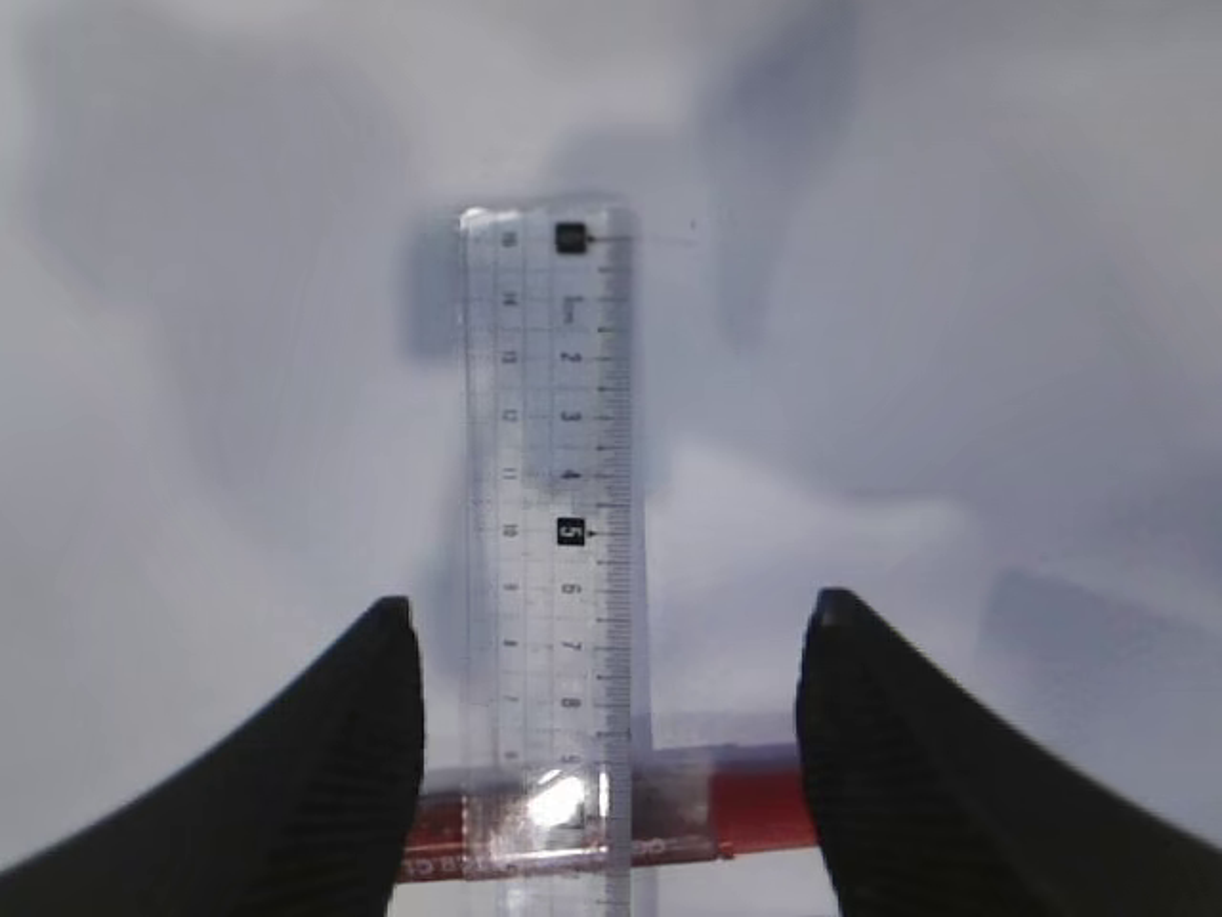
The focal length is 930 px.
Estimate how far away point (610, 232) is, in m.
0.157
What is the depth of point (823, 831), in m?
0.110
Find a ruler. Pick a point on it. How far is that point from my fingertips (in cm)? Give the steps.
Where the fingertips would meet: at (606, 618), depth ≈ 12.1 cm
Ruler: at (545, 268), depth ≈ 15.9 cm
Ahead = object depth - fingertip depth = 15.9 - 12.1 = 3.8 cm
Right of the fingertips ≈ -1.1 cm
Down from the fingertips ≈ -5.1 cm
Distance = sqrt(ahead^2 + right^2 + down^2) = sqrt(3.8^2 + (-1.1)^2 + (-5.1)^2) = 6.5 cm
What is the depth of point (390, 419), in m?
0.168
